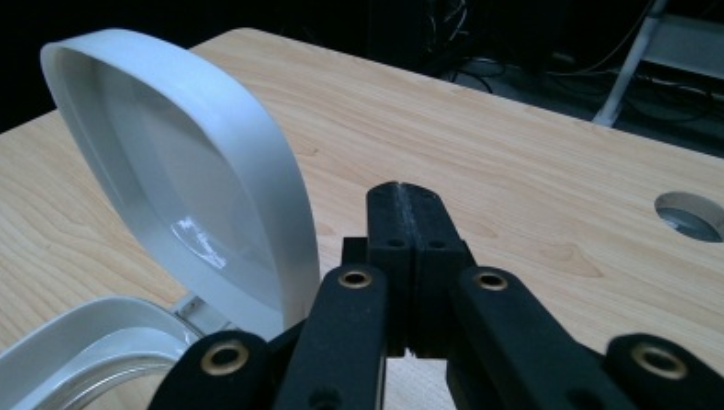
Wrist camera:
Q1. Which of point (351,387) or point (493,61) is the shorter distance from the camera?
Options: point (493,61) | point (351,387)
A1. point (351,387)

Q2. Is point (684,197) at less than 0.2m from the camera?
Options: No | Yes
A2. No

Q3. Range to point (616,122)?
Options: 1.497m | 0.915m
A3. 1.497m

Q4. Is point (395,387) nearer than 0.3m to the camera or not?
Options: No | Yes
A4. Yes

